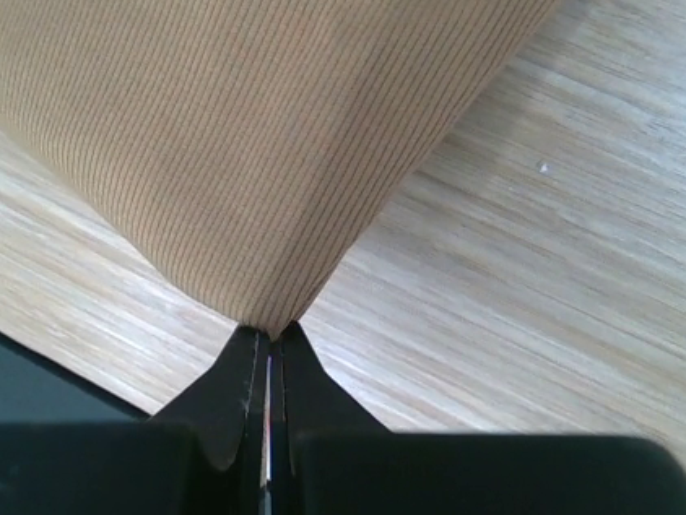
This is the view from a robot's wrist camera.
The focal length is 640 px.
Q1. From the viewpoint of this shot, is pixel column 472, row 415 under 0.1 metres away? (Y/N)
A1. N.

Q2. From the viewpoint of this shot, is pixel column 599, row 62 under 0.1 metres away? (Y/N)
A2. N.

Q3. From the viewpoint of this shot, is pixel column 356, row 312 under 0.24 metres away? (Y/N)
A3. Y.

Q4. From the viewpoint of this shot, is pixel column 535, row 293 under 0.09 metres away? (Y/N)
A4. N.

